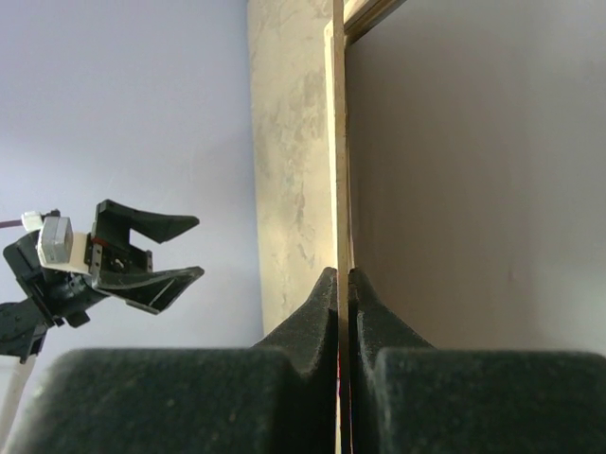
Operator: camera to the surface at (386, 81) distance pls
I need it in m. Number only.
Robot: 0.328
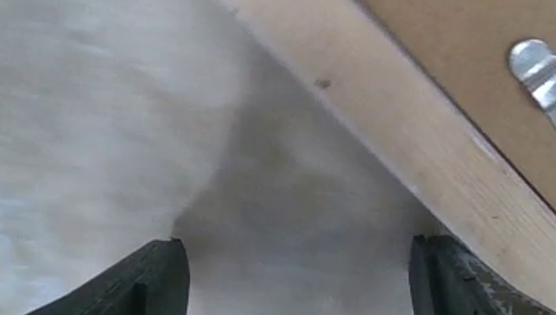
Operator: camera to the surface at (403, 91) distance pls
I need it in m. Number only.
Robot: 0.132
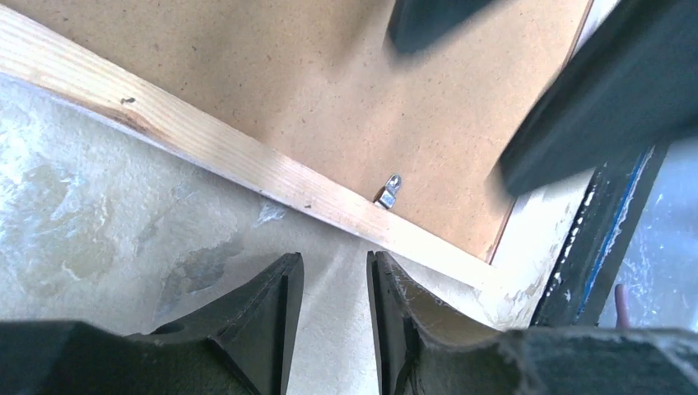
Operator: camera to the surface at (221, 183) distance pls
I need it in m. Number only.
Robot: 0.129
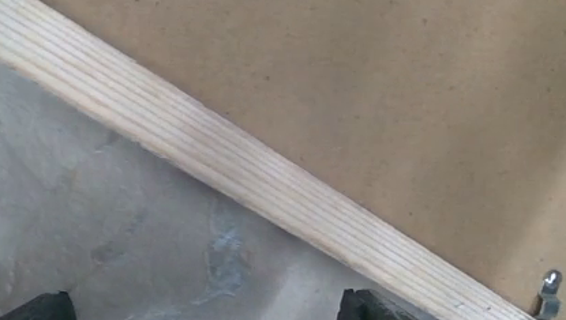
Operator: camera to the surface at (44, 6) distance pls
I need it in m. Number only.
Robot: 0.126
